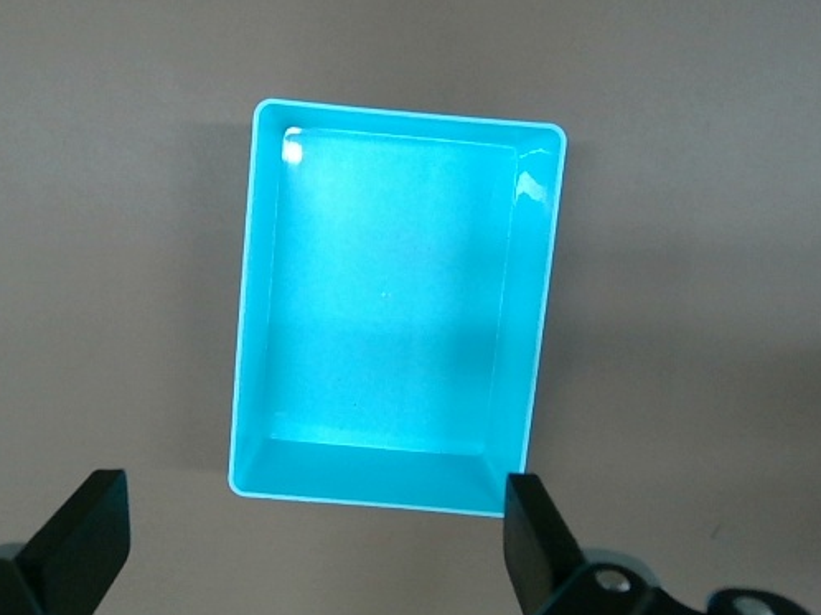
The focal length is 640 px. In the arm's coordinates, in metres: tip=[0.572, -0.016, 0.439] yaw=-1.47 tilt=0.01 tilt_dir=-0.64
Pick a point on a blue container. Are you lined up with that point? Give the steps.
Blue container: pixel (401, 228)
Going straight down, the gripper lands at: (342, 296)
Offset right in the image ~ 0.056 m
Offset up in the image ~ 0.063 m
Image right, in the arm's axes = (cos(yaw), sin(yaw)) = (cos(-1.47), sin(-1.47)) = (0.101, -0.995)
Image up, in the arm's axes = (-sin(yaw), cos(yaw)) = (0.995, 0.101)
Move = offset right * image right + offset up * image up = 0.056 * (0.101, -0.995) + 0.063 * (0.995, 0.101) = (0.068, -0.049) m
Goal = tip + move = (0.572, -0.016) + (0.068, -0.049) = (0.640, -0.065) m
Distance to move = sqrt(0.068**2 + (-0.049)**2) = 0.084 m
Lined up (within 0.02 m)? 0.084 >= 0.02, so no
